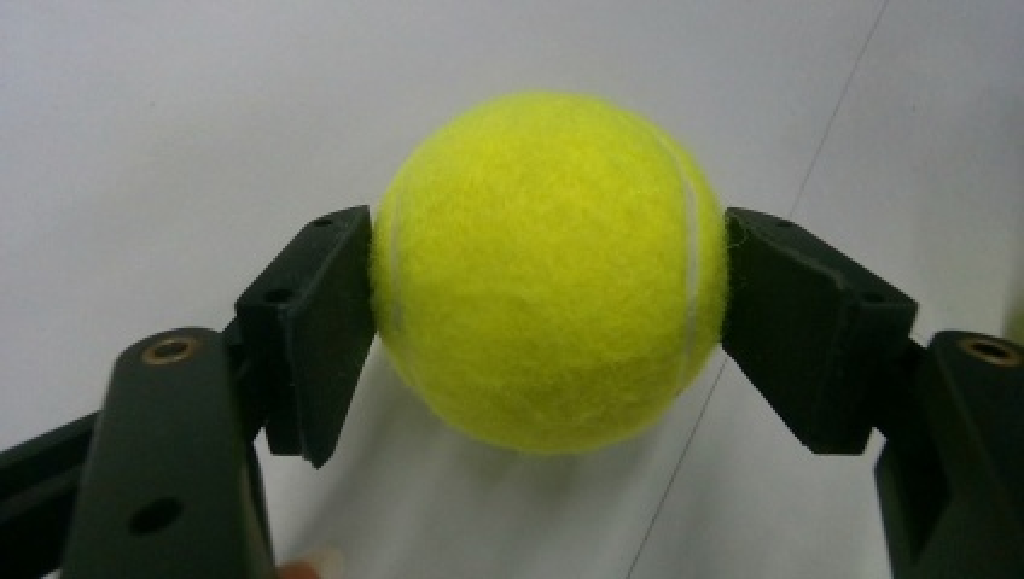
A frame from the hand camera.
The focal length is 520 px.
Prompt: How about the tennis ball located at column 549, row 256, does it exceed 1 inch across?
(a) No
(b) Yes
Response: (b) Yes

